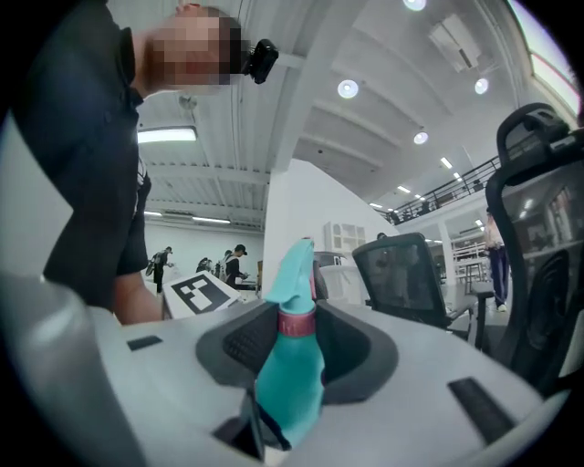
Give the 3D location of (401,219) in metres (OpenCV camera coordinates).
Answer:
(4.529, -0.585, 5.239)

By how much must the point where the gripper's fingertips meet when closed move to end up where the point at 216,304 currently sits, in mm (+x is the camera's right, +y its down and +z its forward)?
(-86, 29, 28)

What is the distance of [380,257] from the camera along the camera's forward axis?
58.2 cm

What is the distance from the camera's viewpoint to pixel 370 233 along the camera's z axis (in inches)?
131.07

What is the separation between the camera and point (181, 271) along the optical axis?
365.1 centimetres

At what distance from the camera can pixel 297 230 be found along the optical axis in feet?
8.933

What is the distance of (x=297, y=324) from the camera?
0.096 m

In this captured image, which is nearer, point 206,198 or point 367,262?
point 367,262

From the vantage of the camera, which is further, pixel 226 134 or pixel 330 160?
pixel 330 160

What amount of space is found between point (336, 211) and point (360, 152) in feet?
10.556

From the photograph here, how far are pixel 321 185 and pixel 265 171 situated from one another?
143.8cm

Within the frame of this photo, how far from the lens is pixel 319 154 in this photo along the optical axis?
15.125 ft

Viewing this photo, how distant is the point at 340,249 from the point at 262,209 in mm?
2547

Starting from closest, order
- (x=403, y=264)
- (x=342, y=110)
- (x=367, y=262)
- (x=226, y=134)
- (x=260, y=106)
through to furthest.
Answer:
(x=403, y=264)
(x=367, y=262)
(x=260, y=106)
(x=226, y=134)
(x=342, y=110)

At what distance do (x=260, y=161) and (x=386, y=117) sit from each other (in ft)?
13.859

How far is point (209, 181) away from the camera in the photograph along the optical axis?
2600 mm

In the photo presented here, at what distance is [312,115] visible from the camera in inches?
125.80

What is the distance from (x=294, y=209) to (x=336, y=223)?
37.37 inches

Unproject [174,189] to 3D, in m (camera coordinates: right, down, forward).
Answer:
(-3.087, -1.091, 2.709)

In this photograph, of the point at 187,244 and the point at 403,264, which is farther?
the point at 187,244

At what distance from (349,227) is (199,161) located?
10.901ft

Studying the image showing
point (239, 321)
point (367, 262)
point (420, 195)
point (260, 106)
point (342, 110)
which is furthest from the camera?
point (420, 195)

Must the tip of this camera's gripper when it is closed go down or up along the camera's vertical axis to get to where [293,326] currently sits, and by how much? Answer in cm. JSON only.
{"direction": "down", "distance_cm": 2.0}

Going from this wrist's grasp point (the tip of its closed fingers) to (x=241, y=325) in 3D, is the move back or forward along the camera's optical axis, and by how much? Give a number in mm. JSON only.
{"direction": "back", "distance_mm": 43}

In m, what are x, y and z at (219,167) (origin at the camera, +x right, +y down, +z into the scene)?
(-1.448, -1.209, 2.218)

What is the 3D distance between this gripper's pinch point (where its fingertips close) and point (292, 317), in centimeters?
1.6

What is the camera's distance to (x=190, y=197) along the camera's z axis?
3.168 metres
